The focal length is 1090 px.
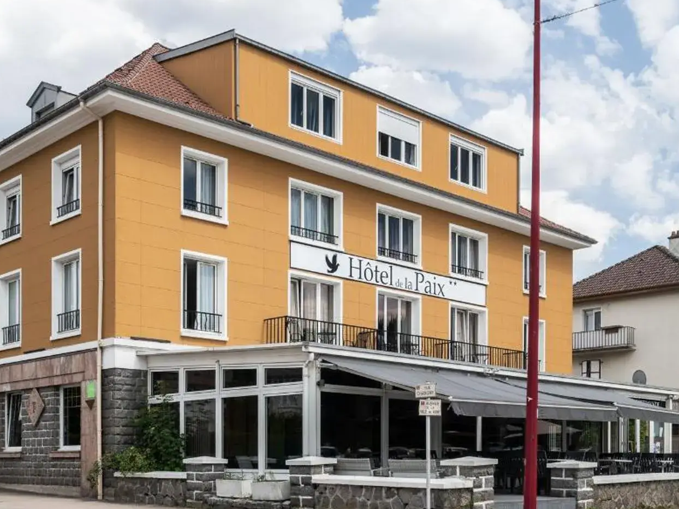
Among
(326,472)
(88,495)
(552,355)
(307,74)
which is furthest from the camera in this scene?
(552,355)

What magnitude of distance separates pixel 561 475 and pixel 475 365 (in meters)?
8.79

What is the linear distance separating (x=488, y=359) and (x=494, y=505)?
16.3 meters

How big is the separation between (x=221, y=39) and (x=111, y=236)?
21.0ft

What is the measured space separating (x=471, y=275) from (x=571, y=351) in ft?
21.1

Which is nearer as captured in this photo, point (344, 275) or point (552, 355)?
point (344, 275)

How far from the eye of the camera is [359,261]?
30.4 metres

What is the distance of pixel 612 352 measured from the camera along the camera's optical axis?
5373 cm

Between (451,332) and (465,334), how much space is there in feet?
3.26

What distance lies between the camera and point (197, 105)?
2748 centimetres

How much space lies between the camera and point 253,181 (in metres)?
27.5

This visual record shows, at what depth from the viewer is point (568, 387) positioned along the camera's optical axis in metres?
31.6

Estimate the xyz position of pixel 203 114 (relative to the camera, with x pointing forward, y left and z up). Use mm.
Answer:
(25608, 3204, 3311)

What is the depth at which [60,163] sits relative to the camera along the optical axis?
26.6m

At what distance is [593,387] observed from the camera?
33.1 m

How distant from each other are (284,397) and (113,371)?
4.16 meters

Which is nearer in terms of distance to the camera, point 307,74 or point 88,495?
point 88,495

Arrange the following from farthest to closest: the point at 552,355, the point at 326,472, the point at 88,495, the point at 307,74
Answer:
1. the point at 552,355
2. the point at 307,74
3. the point at 88,495
4. the point at 326,472

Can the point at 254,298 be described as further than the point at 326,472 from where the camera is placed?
Yes

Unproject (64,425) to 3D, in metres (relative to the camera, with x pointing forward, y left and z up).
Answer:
(25.45, 6.57, -4.10)

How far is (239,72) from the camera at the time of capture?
90.1 feet

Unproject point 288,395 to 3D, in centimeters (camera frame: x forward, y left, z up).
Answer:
(2234, 105, -292)

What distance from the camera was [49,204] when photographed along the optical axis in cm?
2677
